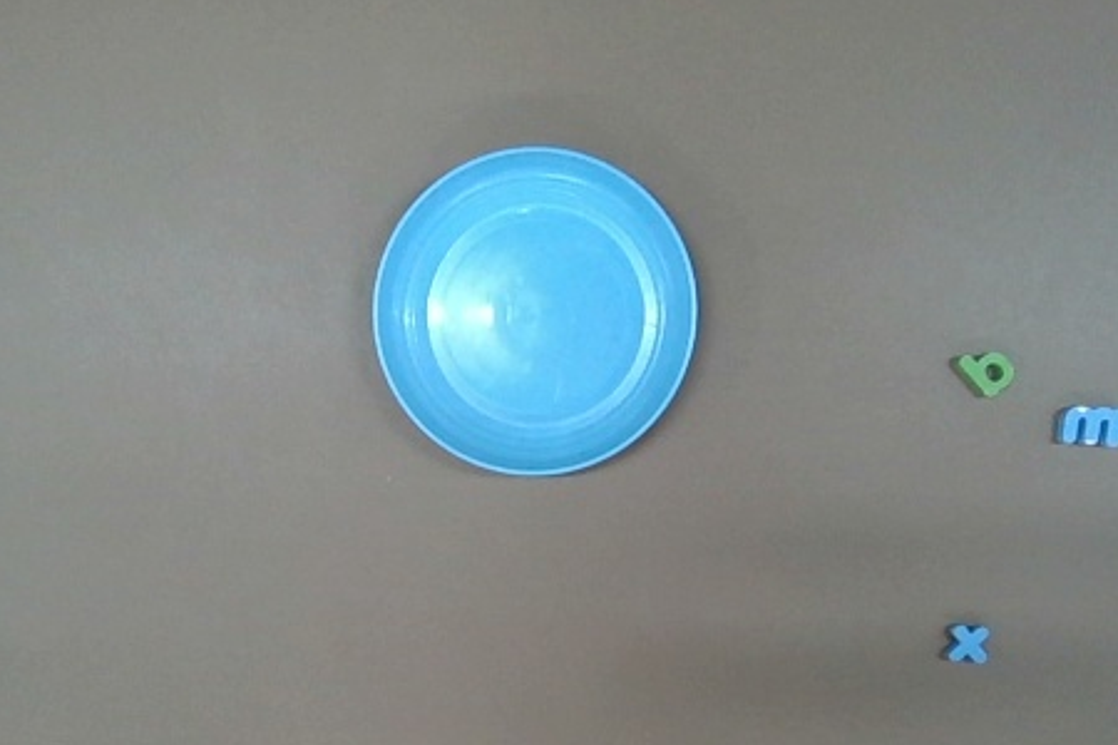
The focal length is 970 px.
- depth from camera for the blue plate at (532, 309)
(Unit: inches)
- Depth: 24.1 inches.
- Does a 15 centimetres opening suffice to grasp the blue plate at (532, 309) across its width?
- no
